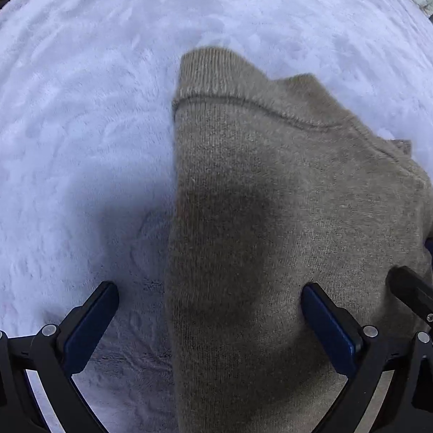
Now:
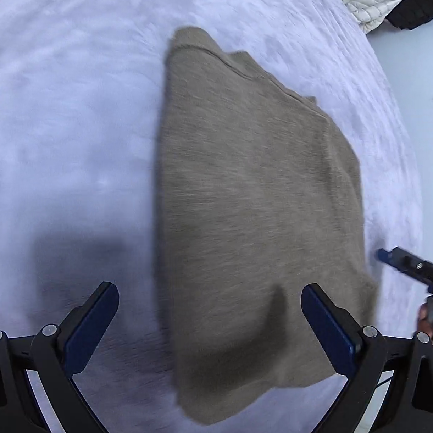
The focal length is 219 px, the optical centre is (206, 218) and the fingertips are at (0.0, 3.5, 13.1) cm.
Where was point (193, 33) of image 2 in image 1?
[210, 64]
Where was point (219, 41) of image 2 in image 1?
[263, 59]
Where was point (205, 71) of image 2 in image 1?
[231, 138]
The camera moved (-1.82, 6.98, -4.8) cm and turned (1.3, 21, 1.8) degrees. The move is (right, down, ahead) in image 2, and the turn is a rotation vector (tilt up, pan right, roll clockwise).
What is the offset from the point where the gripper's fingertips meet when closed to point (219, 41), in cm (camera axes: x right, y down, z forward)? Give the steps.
In image 1: (263, 59)
Lens distortion: too large to triangulate
Depth ≈ 14.4 cm
Right of the camera ≈ 1.1 cm
Down from the camera ≈ -15.4 cm
From the fingertips = (right, down, depth) − fingertips = (1.1, -15.4, 14.4) − (0.0, 3.5, 13.1) = (1.1, -18.9, 1.3) cm
Between the fingers? no
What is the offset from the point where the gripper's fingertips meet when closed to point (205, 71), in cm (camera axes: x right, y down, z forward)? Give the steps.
In image 1: (231, 138)
Lens distortion: too large to triangulate
Depth ≈ 12.7 cm
Right of the camera ≈ -0.1 cm
Down from the camera ≈ -10.2 cm
From the fingertips = (right, down, depth) − fingertips = (-0.1, -10.2, 12.7) − (0.0, 3.5, 13.1) = (-0.1, -13.7, -0.4) cm
Between the fingers? no
